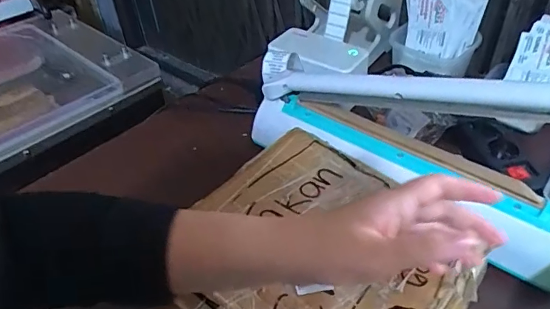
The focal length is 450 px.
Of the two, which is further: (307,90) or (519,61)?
(519,61)

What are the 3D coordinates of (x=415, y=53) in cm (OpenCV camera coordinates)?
(22.5, -16.2, 72.2)

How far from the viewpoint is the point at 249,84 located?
2.510ft

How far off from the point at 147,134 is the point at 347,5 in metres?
0.374

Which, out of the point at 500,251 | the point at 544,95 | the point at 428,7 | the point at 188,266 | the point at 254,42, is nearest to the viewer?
the point at 188,266

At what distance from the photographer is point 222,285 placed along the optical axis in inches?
12.79

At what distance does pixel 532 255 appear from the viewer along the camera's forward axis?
1.492 ft

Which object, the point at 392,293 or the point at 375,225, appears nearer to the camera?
the point at 375,225

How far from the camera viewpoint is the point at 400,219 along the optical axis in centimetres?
29.7

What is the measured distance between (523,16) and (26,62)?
0.834 meters

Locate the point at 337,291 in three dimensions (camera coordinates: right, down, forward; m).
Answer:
(0.054, 0.118, 0.392)

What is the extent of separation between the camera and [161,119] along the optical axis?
0.726 metres

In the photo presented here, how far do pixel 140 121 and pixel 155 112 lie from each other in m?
0.028

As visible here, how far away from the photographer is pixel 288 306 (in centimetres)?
38.0

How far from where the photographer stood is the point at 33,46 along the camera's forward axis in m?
0.800

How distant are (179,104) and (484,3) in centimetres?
49.4

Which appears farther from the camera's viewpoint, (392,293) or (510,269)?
(510,269)

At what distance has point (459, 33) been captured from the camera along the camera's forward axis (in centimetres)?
67.9

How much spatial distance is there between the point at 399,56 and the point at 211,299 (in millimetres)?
525

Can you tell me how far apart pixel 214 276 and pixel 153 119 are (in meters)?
0.450

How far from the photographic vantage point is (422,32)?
70.9 centimetres

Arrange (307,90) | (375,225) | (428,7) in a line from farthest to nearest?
(428,7) > (307,90) > (375,225)

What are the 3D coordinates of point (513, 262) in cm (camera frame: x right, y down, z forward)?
(24.7, 11.2, 46.7)
